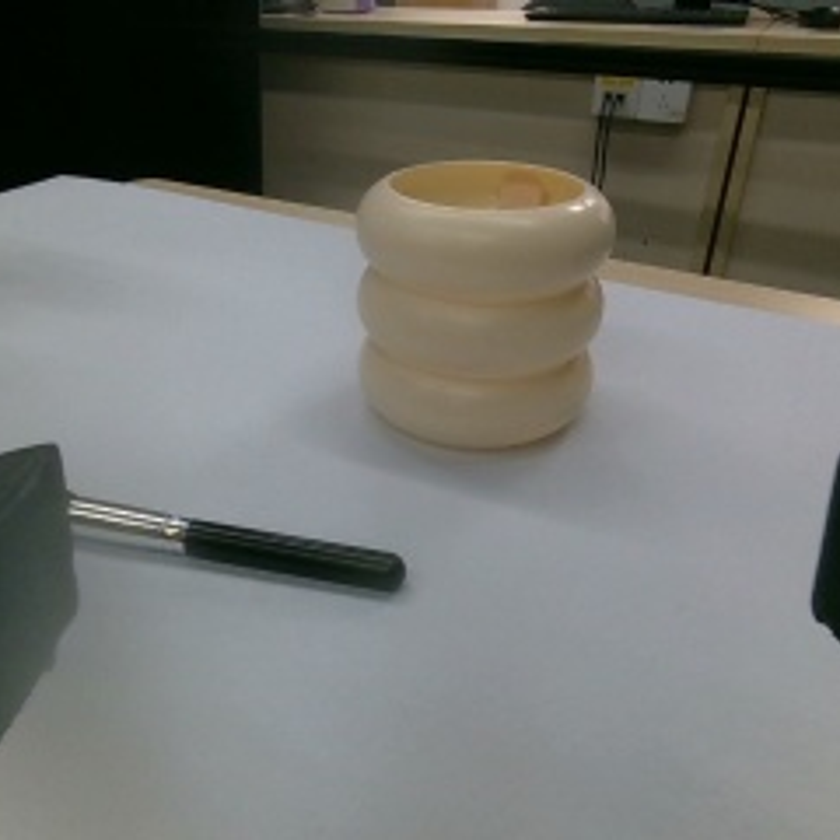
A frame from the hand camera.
Before the grasp: does the cream ribbed holder at <484, 232> fit within a 6.2in grip aperture? Return a boolean. true
